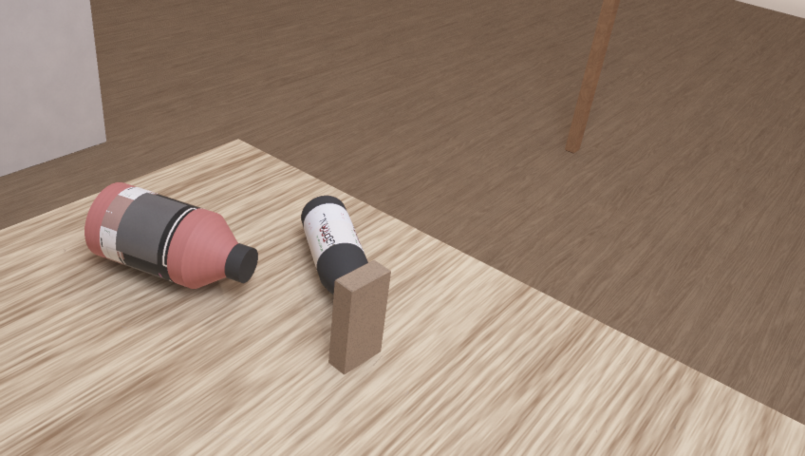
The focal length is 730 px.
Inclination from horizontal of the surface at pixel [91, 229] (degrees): 73
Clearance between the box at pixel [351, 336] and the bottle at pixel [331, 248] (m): 0.022
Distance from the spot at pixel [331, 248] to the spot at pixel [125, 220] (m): 0.166
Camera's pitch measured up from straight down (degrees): 57
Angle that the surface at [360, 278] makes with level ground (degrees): 0
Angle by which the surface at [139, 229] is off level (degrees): 51
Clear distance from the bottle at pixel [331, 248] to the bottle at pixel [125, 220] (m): 0.049
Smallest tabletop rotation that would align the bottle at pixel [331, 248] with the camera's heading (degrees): 21
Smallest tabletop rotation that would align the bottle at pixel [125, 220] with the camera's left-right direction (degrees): 21
